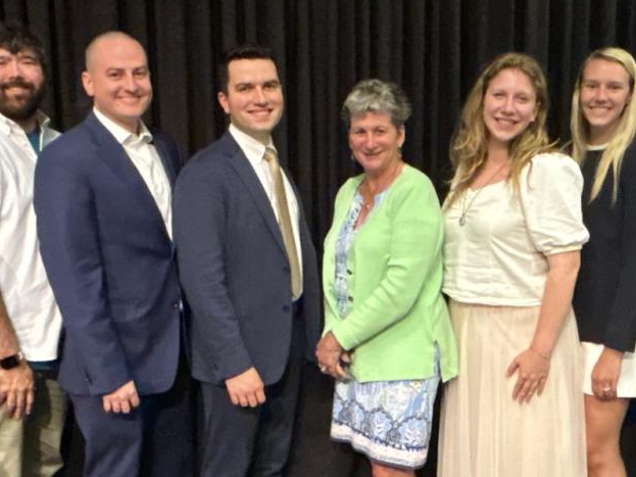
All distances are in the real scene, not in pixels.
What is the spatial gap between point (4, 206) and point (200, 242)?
1.76 ft

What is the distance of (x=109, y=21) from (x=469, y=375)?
1.82 m

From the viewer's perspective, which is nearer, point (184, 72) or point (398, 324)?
point (398, 324)

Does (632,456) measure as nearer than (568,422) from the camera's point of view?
No

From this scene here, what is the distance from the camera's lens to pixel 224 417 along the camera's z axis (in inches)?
86.6

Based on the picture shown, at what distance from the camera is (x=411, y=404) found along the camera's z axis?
6.83 ft

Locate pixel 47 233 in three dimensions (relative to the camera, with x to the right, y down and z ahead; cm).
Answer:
(-67, -1, 204)

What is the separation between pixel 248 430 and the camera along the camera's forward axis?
2204 millimetres

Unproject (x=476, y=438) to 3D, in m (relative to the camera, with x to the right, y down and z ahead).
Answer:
(0.45, 0.57, 2.17)

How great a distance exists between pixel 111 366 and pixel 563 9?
2.18 m

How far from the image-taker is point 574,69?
307cm

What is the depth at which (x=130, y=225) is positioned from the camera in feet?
6.83

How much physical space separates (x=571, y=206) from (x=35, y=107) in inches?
59.9

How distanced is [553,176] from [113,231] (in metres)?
1.14

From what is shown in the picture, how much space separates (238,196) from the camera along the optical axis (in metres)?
2.10

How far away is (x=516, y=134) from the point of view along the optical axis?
2.10 meters

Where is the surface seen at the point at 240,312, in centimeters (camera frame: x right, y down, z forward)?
(-20, 20, 213)

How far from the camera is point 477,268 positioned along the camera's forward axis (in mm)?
2122

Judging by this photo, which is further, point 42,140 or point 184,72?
point 184,72

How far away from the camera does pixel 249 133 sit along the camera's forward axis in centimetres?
218

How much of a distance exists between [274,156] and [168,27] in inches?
39.0

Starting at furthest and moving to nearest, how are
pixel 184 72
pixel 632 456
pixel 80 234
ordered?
pixel 184 72, pixel 632 456, pixel 80 234

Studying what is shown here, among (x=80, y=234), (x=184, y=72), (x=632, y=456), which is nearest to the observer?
(x=80, y=234)
